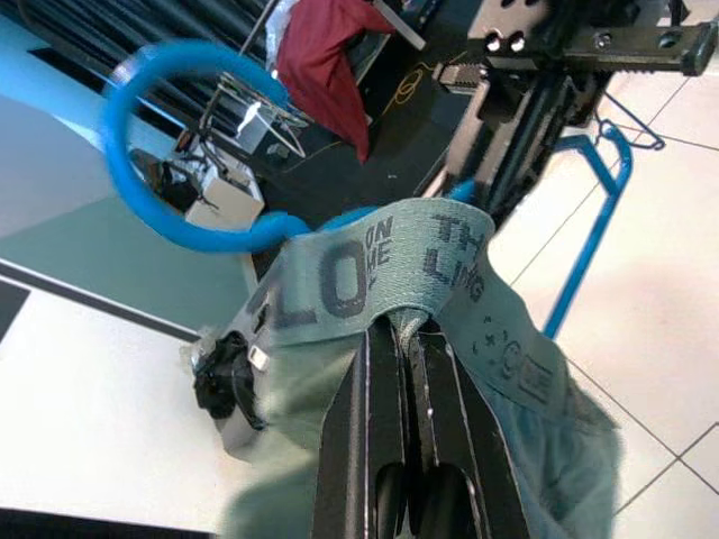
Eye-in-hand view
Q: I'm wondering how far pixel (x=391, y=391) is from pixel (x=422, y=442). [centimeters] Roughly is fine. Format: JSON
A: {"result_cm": 1}
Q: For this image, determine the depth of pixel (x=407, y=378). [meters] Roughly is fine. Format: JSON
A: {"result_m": 0.08}
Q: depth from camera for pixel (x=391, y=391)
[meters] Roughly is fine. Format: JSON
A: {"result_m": 0.08}
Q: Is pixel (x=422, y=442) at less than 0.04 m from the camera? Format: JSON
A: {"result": false}
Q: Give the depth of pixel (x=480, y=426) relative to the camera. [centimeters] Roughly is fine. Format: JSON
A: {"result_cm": 7}
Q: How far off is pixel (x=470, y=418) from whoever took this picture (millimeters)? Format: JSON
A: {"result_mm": 75}
